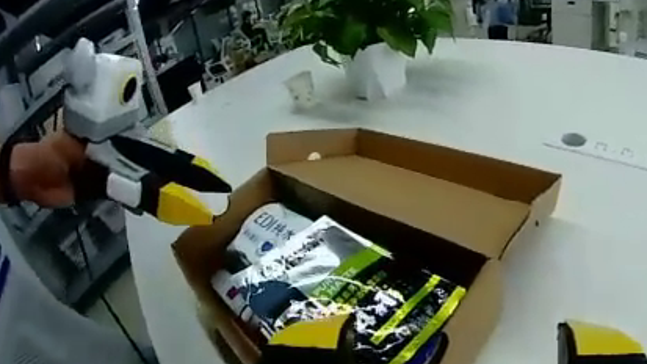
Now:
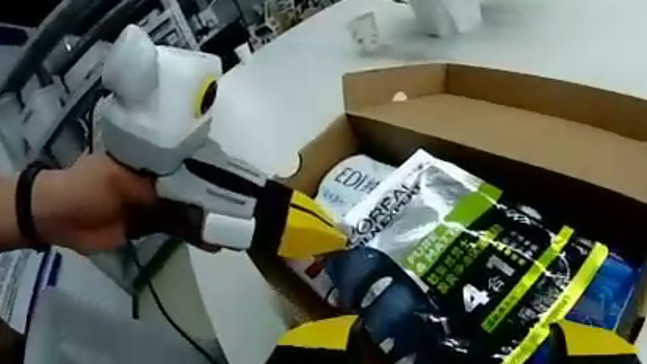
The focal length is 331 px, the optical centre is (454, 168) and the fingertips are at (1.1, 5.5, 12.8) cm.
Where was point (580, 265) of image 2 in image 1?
[443, 303]
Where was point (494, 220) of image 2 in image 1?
[380, 267]
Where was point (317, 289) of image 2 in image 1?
[233, 308]
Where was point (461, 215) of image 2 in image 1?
[354, 263]
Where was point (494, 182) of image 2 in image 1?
[376, 240]
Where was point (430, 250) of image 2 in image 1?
[331, 286]
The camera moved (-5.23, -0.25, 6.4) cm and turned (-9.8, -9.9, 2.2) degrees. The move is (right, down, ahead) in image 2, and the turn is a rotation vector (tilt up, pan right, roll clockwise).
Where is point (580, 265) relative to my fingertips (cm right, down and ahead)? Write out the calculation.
In image 1: (443, 303)
Lens distortion: too large to triangulate
Depth by eye ≈ 16.3 cm
Right of the camera ≈ 6.7 cm
Down from the camera ≈ 5.2 cm
From the fingertips = (right, down, depth) - fingertips = (6.7, 5.2, 16.3) - (1.1, 5.5, 12.8) = (5.6, -0.3, 3.5) cm
Between the fingers? no
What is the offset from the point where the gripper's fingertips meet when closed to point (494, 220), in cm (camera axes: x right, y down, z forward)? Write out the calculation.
In image 1: (380, 267)
Lens distortion: too large to triangulate
Depth by eye ≈ 19.3 cm
Right of the camera = (x - centre x) * depth / focal length = (494 - 454) * 19.3 / 331 = 2.3 cm
Down from the camera = (y - centre y) * depth / focal length = (220 - 168) * 19.3 / 331 = 3.0 cm
From the fingertips = (right, down, depth) - fingertips = (2.3, 3.0, 19.3) - (1.1, 5.5, 12.8) = (1.2, -2.5, 6.5) cm
Between the fingers? no
